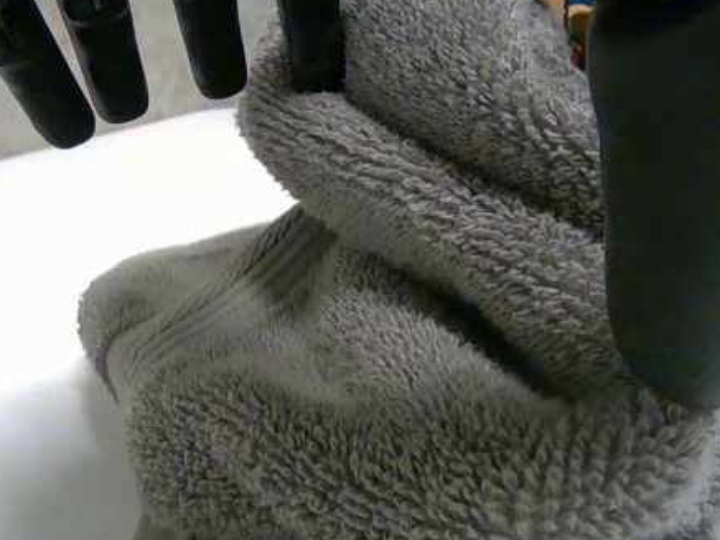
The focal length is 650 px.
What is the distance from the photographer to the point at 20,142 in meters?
0.67

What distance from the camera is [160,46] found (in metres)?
0.80

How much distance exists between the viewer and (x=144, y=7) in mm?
768

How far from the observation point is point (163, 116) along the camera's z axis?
2.707 feet

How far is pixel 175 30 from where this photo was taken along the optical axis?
0.81 m

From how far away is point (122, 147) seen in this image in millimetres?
710

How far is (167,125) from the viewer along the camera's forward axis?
2.611ft
